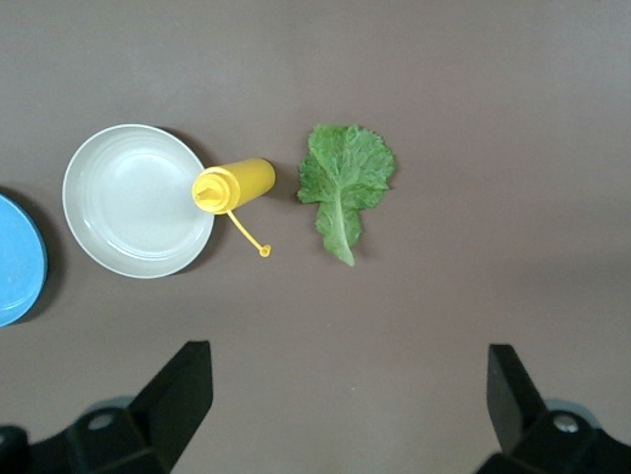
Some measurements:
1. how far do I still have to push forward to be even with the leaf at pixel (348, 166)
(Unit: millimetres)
421 millimetres.
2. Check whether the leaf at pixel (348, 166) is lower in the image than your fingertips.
No.
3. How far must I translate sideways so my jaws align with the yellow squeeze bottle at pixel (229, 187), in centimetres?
Left: 13.8 centimetres.
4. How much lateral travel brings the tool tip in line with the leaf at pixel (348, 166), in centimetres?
Left: 3.0 centimetres.
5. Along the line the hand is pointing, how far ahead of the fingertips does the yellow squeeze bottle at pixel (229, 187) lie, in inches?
11.8 inches.
